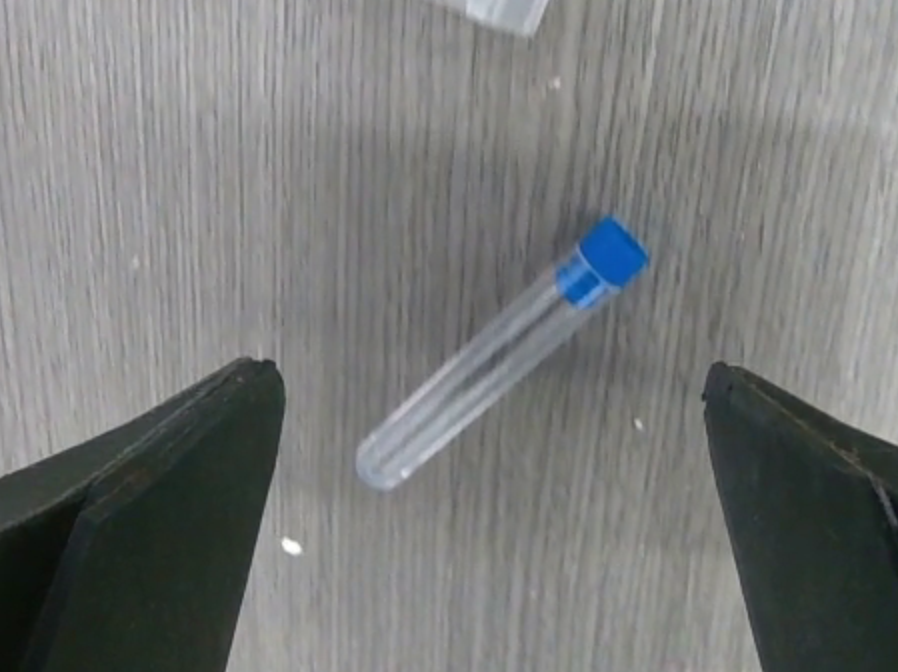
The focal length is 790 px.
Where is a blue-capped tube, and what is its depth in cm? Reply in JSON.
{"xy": [609, 257], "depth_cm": 15.6}
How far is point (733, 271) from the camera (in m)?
0.162
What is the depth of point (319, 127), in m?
0.173
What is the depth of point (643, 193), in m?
0.162
